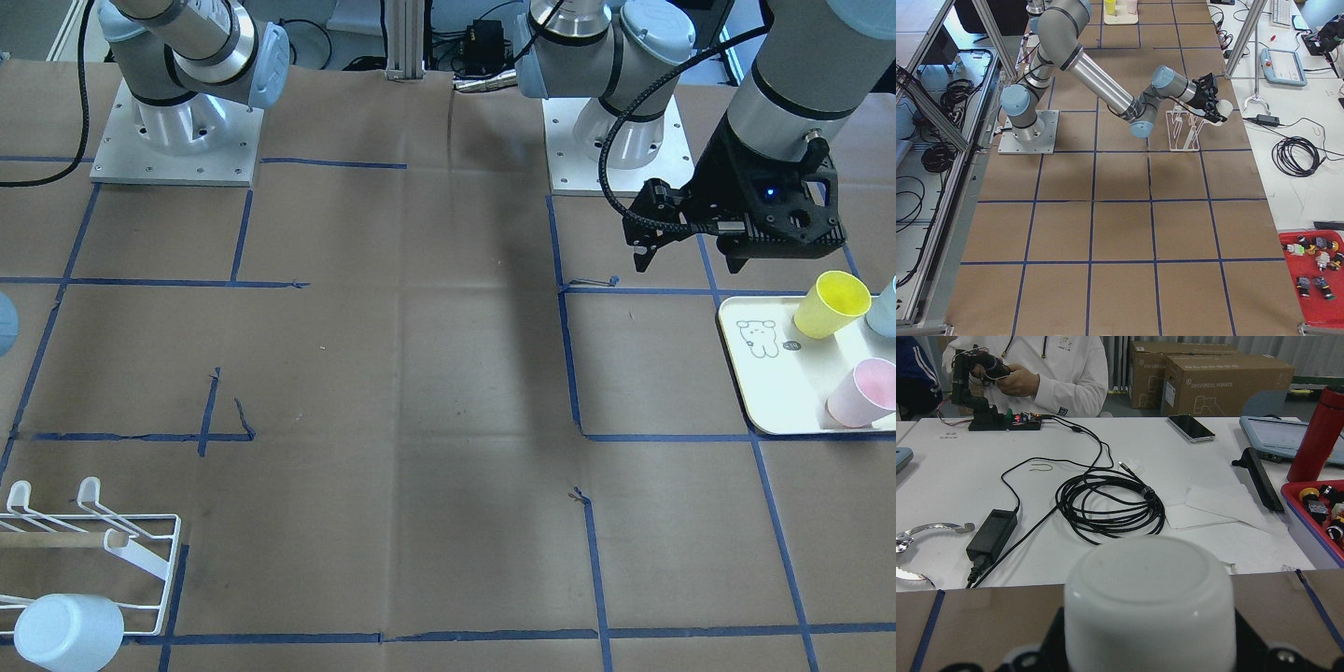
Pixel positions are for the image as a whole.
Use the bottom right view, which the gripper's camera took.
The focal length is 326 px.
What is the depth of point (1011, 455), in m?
0.819
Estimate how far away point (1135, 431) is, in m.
0.946
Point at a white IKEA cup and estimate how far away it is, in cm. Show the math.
Position in the image: (1148, 594)
Edge pixels: (1064, 603), (1234, 603)
Size in the image = 1234 - 1064 = 170 px
Real size ~ 5.8 cm
Depth = focal length * real size / size in the image = 326 * 5.8 / 170 = 11.1 cm
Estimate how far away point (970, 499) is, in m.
0.673
